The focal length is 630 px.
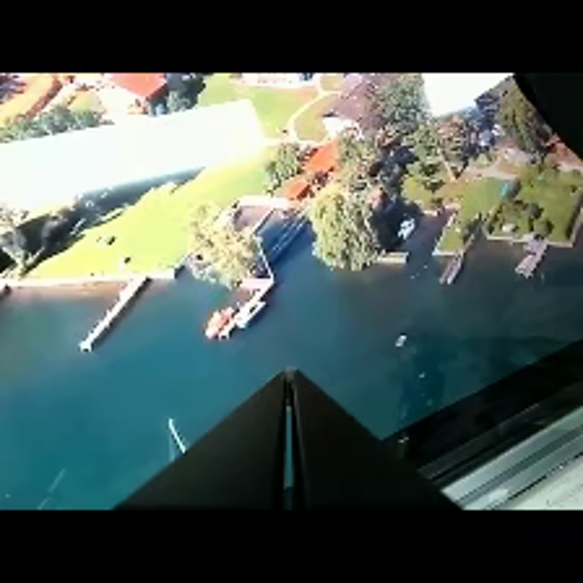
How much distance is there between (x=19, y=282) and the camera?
410 millimetres

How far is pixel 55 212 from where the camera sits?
0.424 meters

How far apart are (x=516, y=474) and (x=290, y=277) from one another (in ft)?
0.904

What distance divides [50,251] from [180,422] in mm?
148

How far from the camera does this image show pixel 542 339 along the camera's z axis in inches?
22.85

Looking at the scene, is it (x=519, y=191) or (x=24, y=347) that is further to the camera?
(x=519, y=191)

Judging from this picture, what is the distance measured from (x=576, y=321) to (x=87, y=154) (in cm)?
46.7

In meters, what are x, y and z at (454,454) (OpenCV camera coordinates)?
(0.155, 0.130, 0.530)

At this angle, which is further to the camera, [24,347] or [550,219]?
[550,219]

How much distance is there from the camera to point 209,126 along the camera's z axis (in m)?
0.474

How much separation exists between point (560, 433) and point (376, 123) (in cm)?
33.1

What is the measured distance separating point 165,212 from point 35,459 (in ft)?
0.623

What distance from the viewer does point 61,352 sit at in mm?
415

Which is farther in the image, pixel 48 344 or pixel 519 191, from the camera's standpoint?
pixel 519 191

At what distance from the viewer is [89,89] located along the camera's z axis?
0.442 m

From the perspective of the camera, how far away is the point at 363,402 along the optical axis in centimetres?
50.0

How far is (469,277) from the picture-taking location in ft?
1.821

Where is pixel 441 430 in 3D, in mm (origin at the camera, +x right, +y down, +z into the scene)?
(143, 109, 527)

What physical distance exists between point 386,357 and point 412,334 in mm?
33

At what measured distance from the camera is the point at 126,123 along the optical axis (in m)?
0.450

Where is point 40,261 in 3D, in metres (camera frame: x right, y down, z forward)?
(-0.154, -0.027, 0.417)
